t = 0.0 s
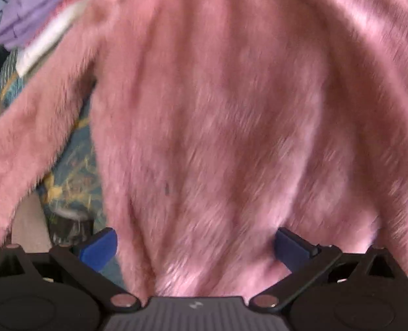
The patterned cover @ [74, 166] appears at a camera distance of 9.2 inches.
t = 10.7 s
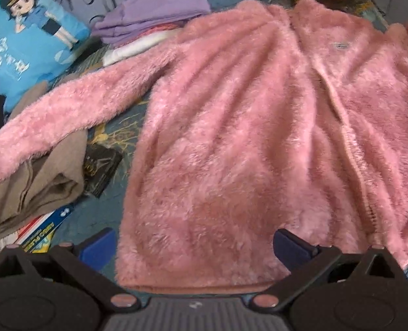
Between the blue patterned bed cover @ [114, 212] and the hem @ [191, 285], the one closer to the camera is the hem.
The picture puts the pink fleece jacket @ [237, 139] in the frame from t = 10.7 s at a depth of 9.9 inches.
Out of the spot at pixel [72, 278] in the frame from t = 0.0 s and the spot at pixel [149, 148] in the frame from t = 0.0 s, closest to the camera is the spot at pixel [72, 278] in the frame from t = 0.0 s.
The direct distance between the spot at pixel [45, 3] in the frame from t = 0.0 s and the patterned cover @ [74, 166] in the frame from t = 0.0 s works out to 9.9 inches.
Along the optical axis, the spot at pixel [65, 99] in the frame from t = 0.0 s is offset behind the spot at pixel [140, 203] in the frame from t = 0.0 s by 1.6 inches.
